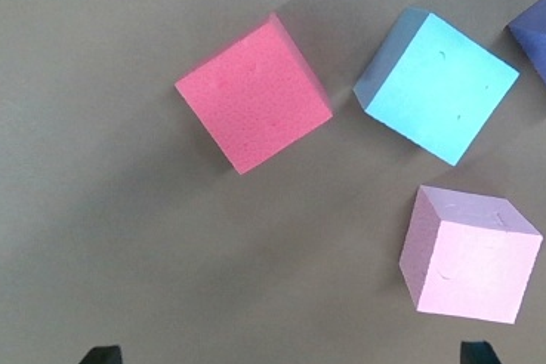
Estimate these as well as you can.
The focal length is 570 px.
Looking at the front of a transparency of this image, is the pink block at pixel (256, 95) on the left or right of the light blue block at pixel (434, 85)?
(A) left
(B) right
Answer: A
A point further along the ray from the light blue block at pixel (434, 85) past the pink block at pixel (256, 95) lies on which side of the pink block at pixel (256, 95), left or right?
(A) right
(B) left
Answer: B
